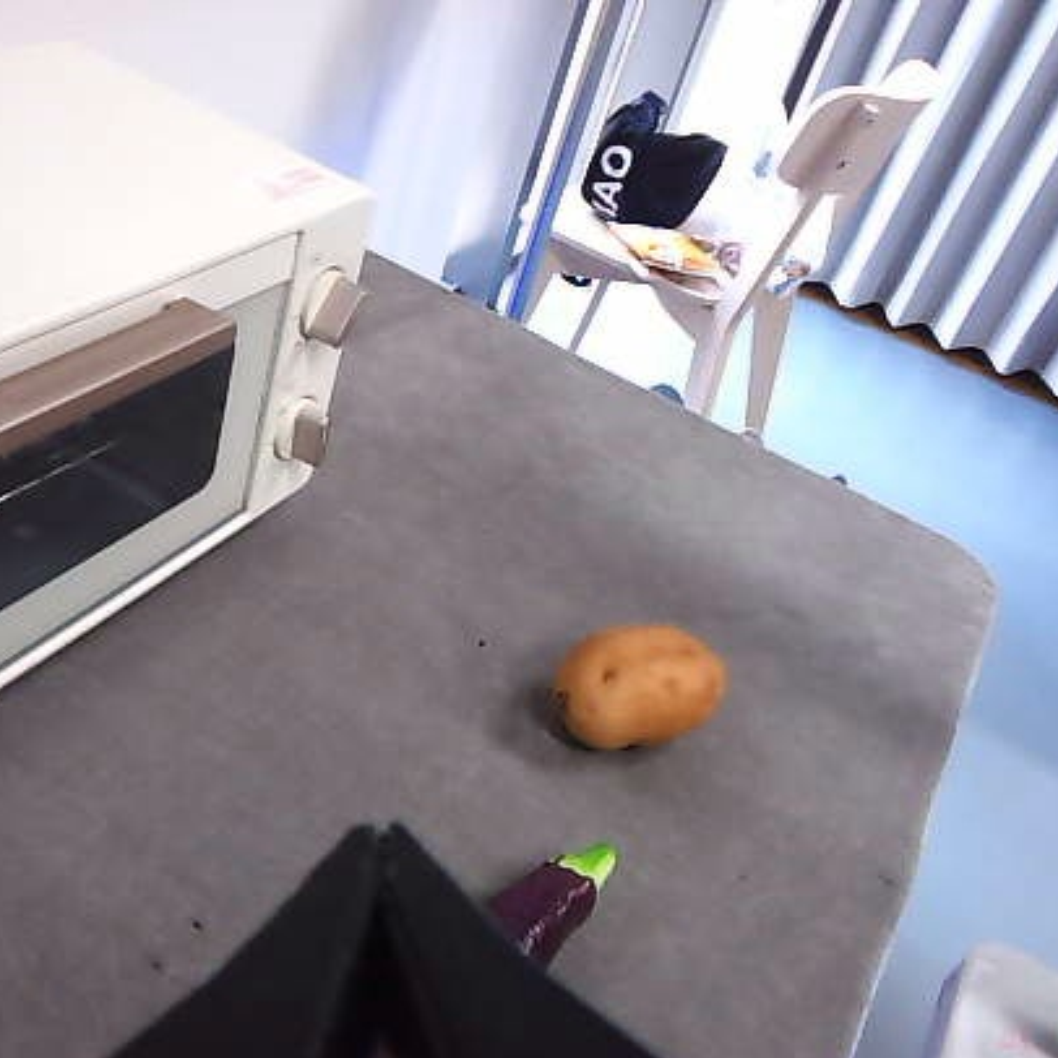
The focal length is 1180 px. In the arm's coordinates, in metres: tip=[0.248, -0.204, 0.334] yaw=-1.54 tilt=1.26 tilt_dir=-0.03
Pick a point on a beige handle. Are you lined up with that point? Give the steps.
Beige handle: pixel (1, 418)
Where the gripper would land if lowered vertically: below the image
Error right in the image ≈ -0.107 m
Error up in the image ≈ 0.275 m
Image right, in the arm's axes = (cos(yaw), sin(yaw)) = (cos(-1.54), sin(-1.54)) = (0.031, -1.000)
Image up, in the arm's axes = (-sin(yaw), cos(yaw)) = (1.000, 0.031)
Move = error right * image right + error up * image up = -0.107 * (0.031, -1.000) + 0.275 * (1.000, 0.031) = (0.272, 0.116) m
Goal = tip + move = (0.248, -0.204) + (0.272, 0.116) = (0.520, -0.088) m
Length of the move = sqrt(0.272^2 + 0.116^2) = 0.296 m
Lined up (within 0.02 m)? 0.296 >= 0.02, so no
